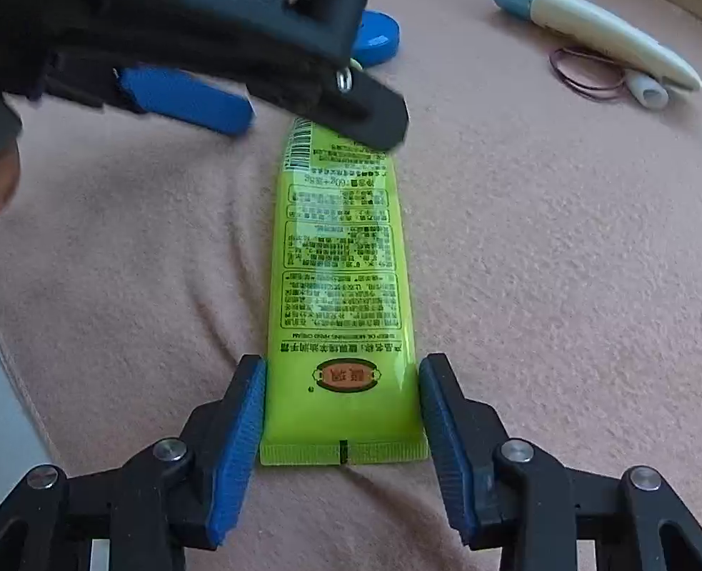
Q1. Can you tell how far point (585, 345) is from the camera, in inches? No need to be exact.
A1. About 5 in.

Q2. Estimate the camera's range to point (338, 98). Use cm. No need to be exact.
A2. About 10 cm.

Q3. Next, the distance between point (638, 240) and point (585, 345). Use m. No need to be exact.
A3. About 0.06 m.

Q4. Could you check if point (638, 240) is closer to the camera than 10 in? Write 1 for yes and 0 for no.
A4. 1

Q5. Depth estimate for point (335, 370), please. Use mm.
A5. About 117 mm.

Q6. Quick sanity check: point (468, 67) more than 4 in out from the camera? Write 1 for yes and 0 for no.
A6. 1

